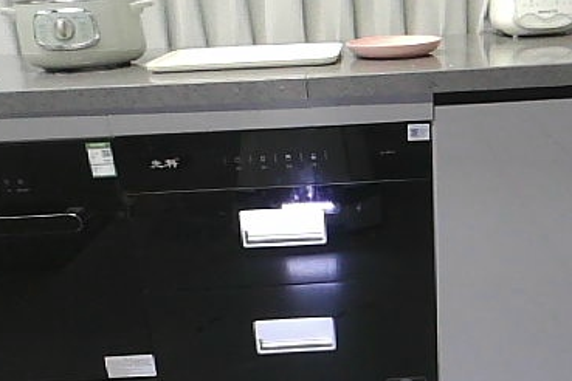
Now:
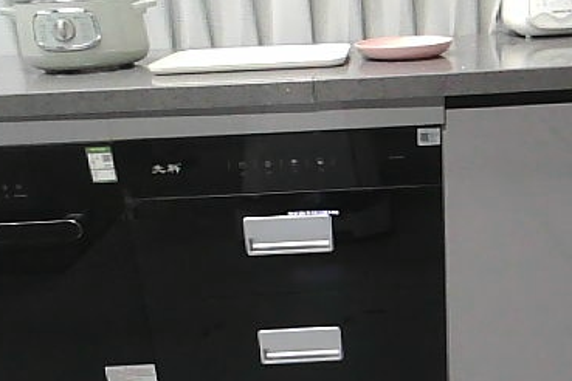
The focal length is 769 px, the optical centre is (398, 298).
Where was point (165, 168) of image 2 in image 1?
[163, 163]
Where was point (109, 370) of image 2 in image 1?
[108, 361]
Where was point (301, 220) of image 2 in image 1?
[295, 214]
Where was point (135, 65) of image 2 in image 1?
[132, 64]
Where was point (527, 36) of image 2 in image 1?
[514, 35]
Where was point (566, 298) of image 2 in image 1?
[552, 288]
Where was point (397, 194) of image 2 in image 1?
[388, 188]
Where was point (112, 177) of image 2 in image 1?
[111, 172]
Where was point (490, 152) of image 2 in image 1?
[478, 147]
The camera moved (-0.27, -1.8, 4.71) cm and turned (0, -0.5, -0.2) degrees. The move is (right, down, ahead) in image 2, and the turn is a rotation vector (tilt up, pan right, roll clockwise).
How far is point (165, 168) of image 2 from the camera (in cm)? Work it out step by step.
Match in image 1: (163, 163)
Lens distortion: small
Corrected for the turn = (163, 163) rotated by (0, 0.5, 0.2) degrees = (171, 163)
Parallax in x = 171 - 165 = 6 px, too small to triangulate
Depth ≈ 139.8 cm
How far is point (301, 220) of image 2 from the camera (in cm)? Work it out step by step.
Match in image 1: (295, 214)
Lens distortion: small
Corrected for the turn = (295, 214) rotated by (0, 0.5, 0.2) degrees = (302, 214)
Parallax in y = 214 - 220 = -6 px, too small to triangulate
Depth ≈ 144.4 cm
